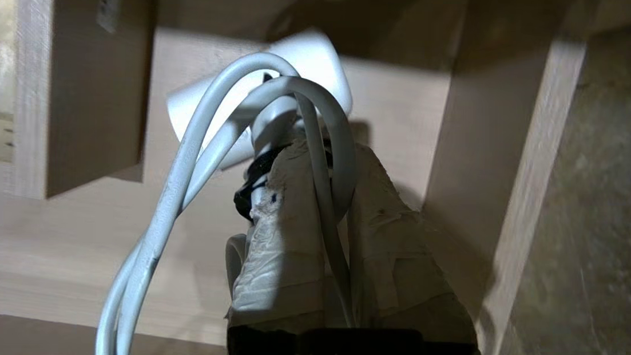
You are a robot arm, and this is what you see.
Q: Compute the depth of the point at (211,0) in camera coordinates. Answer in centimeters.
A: 27 centimeters.
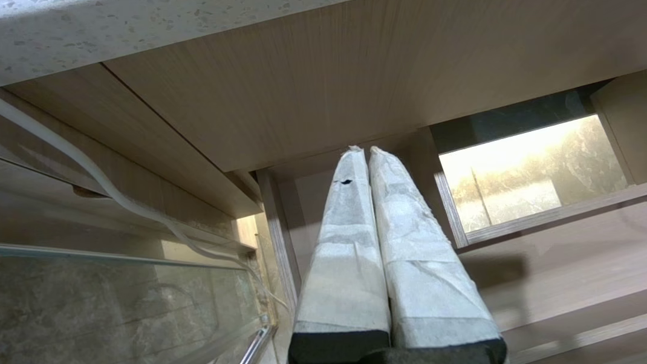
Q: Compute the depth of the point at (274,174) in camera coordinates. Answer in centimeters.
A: 62 centimeters.
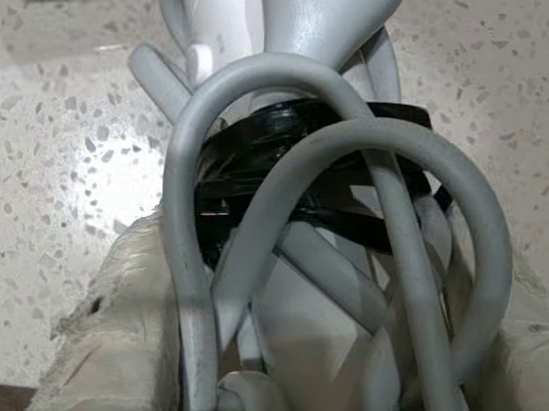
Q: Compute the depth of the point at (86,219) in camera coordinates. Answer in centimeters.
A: 24 centimeters.
